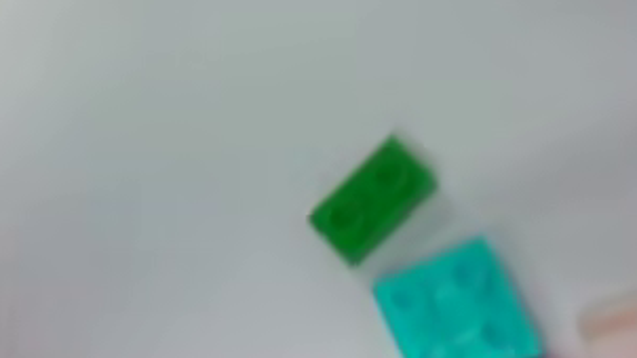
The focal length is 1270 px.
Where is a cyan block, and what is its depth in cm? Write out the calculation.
Position in the image: (456, 323)
Edge pixels: (400, 347), (519, 294)
Apparent span = √((519 − 400)² + (347 − 294)²) = 130 px
Physical span ≈ 3.1 cm
Depth = focal length × physical span / apparent span = 1270 × 3.1 / 130 = 30.3 cm
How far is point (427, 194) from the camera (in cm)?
32.8
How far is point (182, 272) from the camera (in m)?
0.341
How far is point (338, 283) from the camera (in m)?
0.329
